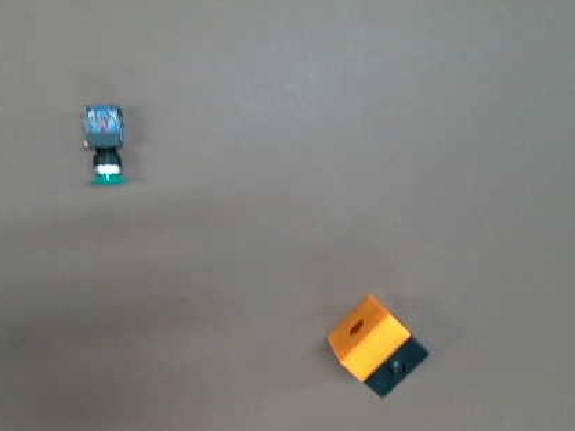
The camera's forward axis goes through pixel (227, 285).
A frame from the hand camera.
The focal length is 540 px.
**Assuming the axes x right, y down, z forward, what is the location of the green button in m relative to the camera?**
[-0.123, -0.143, 0.542]

